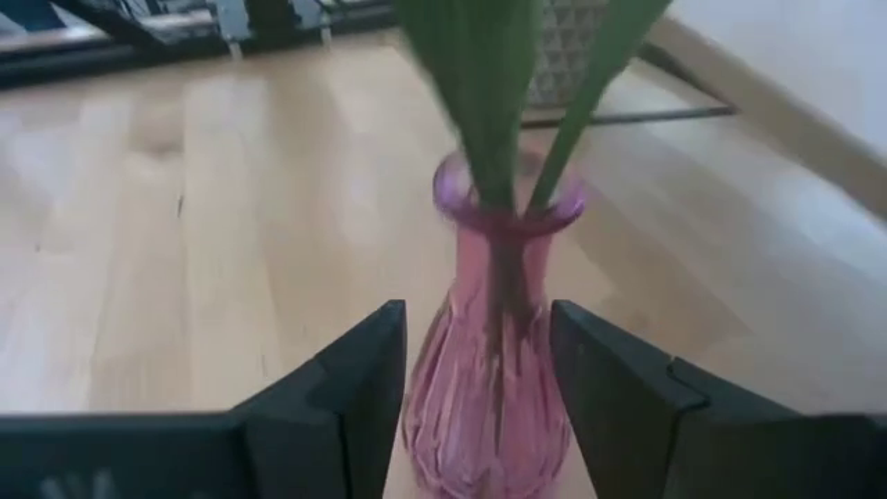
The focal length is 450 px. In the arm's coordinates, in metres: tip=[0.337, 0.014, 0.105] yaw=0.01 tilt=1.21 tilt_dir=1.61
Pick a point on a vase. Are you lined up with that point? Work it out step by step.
Vase: pixel (485, 423)
Going straight down, the gripper lands at: (484, 411)
Error right in the image: about 0.001 m
Error up in the image: about 0.000 m
Image right, in the arm's axes = (cos(yaw), sin(yaw)) = (cos(0.01), sin(0.01)) = (1.000, 0.010)
Image up, in the arm's axes = (-sin(yaw), cos(yaw)) = (-0.010, 1.000)
Move = error right * image right + error up * image up = 0.001 * (1.000, 0.010) + 0.000 * (-0.010, 1.000) = (0.001, 0.000) m
New position = tip + move = (0.337, 0.014) + (0.001, 0.000) = (0.338, 0.014) m
Distance to move = sqrt(0.001^2 + 0.000^2) = 0.001 m
Lined up (within 0.02 m)? 0.001 < 0.02, so yes
